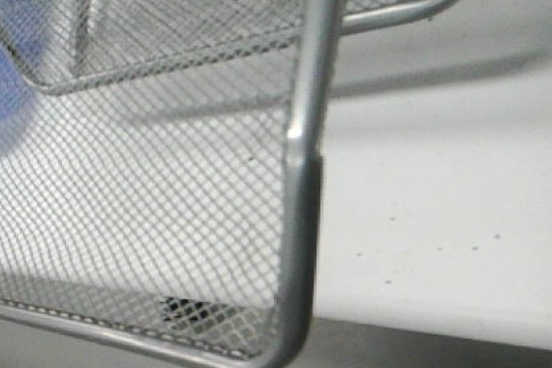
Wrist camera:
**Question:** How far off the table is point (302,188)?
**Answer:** 5.0in

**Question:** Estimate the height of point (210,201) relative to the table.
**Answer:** 0.0in

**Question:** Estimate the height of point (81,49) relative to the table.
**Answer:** 0.9in

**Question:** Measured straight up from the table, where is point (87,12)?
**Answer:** 0.7in

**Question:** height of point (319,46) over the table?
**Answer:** 5.1in

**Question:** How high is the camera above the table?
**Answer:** 8.4in

